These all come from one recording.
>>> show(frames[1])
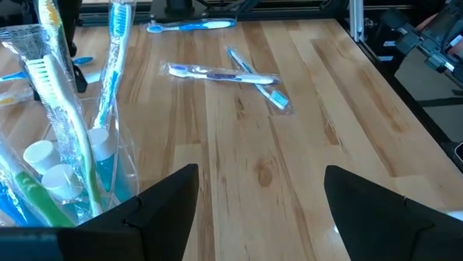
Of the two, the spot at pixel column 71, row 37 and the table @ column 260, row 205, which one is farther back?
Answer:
The spot at pixel column 71, row 37
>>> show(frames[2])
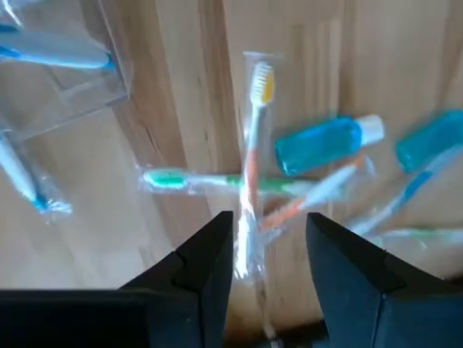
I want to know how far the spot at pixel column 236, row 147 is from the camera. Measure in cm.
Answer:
About 25.4 centimetres
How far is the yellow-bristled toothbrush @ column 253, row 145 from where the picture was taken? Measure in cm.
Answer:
About 25.6 centimetres
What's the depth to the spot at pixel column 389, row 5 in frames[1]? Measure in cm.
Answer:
About 59.8 centimetres
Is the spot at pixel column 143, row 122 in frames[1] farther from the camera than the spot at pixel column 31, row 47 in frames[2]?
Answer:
Yes
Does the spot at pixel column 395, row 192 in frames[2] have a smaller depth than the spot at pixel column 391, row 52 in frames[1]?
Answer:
Yes
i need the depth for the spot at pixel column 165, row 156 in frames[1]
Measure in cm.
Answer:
About 32.1 centimetres
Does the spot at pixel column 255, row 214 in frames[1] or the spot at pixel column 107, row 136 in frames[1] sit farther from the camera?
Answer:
The spot at pixel column 255, row 214 in frames[1]
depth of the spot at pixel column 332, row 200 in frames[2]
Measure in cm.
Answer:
About 29.5 centimetres
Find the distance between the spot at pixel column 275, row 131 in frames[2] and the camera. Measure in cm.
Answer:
About 25.5 centimetres
